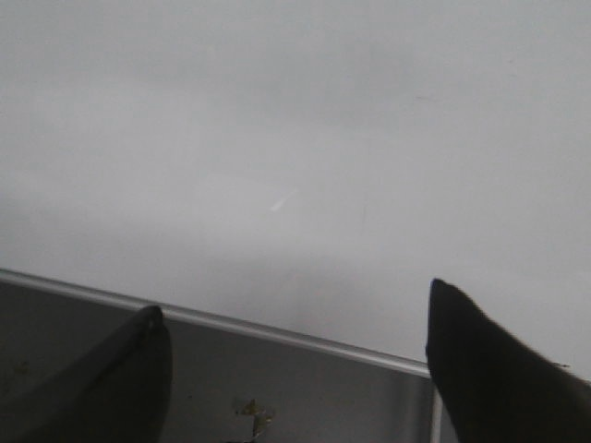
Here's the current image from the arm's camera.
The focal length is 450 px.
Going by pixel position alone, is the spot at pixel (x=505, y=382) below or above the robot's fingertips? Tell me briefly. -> In the shot, the spot at pixel (x=505, y=382) is below the robot's fingertips.
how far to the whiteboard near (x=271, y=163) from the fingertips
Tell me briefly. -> Right now, the whiteboard near (x=271, y=163) is 0.226 m from the gripper tips.
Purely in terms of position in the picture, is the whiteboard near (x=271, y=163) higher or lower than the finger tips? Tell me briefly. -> In the picture, the whiteboard near (x=271, y=163) appears higher than the finger tips.
